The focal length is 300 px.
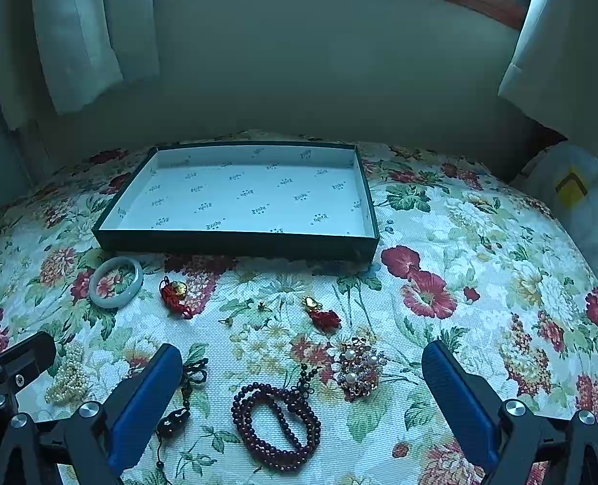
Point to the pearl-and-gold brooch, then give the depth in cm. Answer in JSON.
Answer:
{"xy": [359, 368], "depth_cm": 21.5}

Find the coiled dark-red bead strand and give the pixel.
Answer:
(277, 424)

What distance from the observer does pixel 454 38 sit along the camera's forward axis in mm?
455

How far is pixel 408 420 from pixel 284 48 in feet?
2.014

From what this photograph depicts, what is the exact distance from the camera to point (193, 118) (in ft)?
1.869

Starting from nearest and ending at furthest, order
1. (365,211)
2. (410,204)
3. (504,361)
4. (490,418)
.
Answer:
(490,418) → (504,361) → (365,211) → (410,204)

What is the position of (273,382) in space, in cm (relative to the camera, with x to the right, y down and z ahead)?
(-2.1, 11.2, 22.0)

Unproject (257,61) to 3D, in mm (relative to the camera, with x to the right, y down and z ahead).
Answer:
(-83, -362, 506)

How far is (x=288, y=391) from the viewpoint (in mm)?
207

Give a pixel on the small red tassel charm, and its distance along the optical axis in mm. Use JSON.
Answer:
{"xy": [324, 315], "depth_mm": 251}

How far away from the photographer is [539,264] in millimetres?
319

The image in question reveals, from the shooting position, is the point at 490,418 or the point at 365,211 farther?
the point at 365,211

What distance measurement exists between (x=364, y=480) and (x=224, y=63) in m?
0.664

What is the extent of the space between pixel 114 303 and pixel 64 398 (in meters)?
0.114

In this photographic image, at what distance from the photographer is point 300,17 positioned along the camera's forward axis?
44.9 cm

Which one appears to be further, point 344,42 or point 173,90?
point 173,90

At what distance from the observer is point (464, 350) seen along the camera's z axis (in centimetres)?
23.6

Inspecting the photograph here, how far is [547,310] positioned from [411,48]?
53.7cm

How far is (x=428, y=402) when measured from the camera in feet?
0.666

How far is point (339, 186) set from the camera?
413 mm
